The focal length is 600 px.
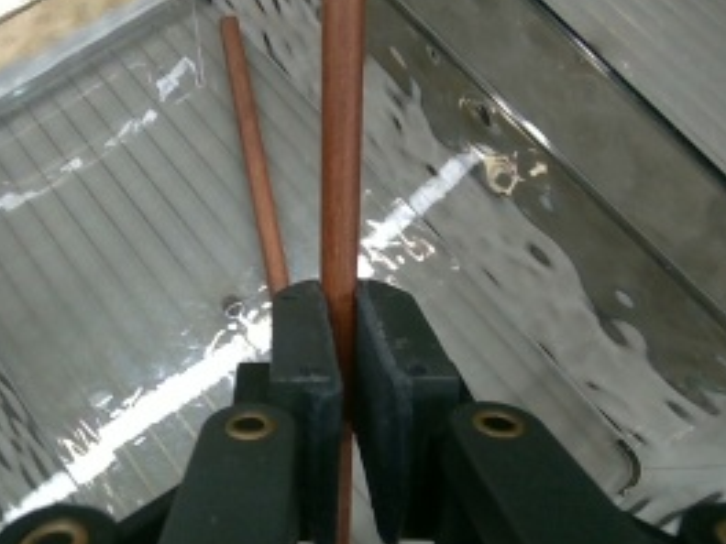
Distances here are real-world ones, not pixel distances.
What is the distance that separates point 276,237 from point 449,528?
5.80 inches

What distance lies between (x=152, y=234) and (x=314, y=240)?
0.192 feet

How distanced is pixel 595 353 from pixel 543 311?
2.0 centimetres

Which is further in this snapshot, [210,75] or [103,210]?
[210,75]

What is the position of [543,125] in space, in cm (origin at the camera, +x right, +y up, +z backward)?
(5.5, 4.5, -19.3)

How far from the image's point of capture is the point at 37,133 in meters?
0.216

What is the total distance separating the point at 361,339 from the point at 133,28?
207 mm

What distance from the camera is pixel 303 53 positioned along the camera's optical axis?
0.727 ft

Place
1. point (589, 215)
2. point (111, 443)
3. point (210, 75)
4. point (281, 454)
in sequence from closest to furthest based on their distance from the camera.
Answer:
point (281, 454)
point (589, 215)
point (111, 443)
point (210, 75)

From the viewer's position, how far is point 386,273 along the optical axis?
0.708 ft

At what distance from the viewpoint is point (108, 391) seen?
187 mm

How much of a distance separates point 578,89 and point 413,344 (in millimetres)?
120

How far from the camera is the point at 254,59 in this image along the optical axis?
0.240 metres

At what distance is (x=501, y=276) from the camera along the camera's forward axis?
0.668 feet

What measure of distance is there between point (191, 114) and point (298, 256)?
0.239 ft

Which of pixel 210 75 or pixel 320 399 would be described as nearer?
pixel 320 399

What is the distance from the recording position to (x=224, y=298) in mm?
204

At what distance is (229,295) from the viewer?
205 mm

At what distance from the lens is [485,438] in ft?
0.227

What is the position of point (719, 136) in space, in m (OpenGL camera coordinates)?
(0.139, 0.053, -0.255)

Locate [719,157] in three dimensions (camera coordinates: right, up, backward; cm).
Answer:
(13.7, 4.4, -25.2)

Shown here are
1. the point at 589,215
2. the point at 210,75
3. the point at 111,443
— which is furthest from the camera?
the point at 210,75
